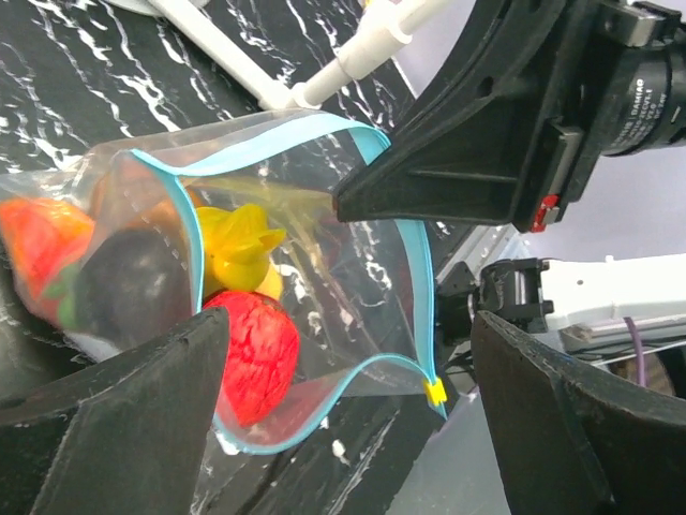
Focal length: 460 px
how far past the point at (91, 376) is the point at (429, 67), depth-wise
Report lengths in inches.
approx. 25.1 inches

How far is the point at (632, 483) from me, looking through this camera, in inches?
approx. 2.4 inches

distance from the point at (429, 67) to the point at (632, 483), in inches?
approx. 29.5 inches

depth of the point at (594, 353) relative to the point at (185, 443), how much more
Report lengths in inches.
approx. 26.0 inches

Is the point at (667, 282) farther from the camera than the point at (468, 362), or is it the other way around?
the point at (468, 362)

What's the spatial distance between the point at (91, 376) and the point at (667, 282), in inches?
approx. 19.2 inches

